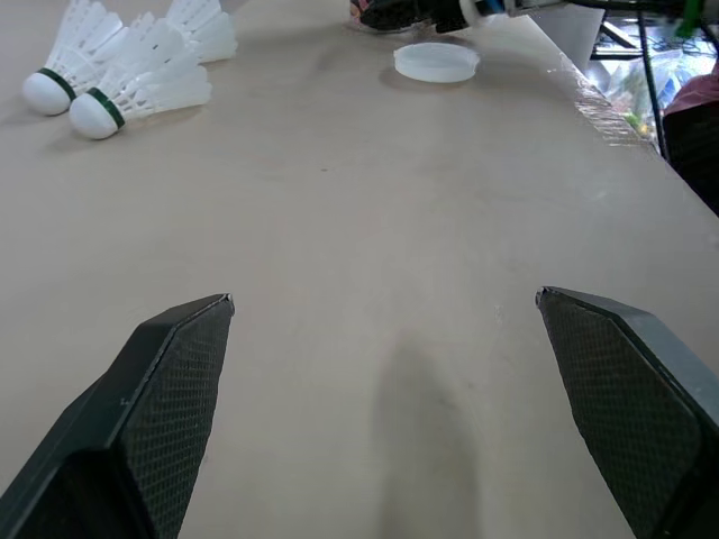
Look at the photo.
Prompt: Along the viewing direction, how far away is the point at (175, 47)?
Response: 26.6 centimetres

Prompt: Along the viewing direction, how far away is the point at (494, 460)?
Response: 10.9 centimetres

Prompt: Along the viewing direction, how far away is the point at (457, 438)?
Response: 11.4 centimetres

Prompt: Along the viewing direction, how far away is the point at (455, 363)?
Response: 13.2 centimetres

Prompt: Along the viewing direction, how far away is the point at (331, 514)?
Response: 9.8 centimetres

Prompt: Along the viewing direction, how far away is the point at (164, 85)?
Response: 26.0 centimetres

